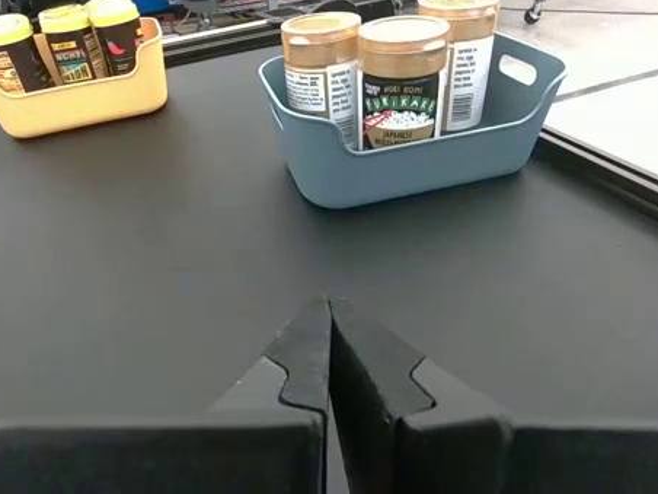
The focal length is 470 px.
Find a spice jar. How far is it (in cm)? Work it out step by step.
Location: (402, 41)
Opposite edges: (404, 16), (404, 143)
Apparent size = 143 − 16 = 127 px
Physical size ≈ 8.4 cm
Depth = focal length × physical size ÷ apparent size = 470 × 8.4 ÷ 127 = 31.1 cm
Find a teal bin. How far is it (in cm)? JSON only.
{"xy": [347, 178], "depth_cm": 31.9}
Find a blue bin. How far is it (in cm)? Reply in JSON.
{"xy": [156, 3], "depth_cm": 358.8}
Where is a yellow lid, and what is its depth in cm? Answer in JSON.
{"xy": [3, 29], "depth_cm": 46.3}
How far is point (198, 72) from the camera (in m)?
0.645
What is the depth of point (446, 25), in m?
0.299
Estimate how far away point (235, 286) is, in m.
0.290
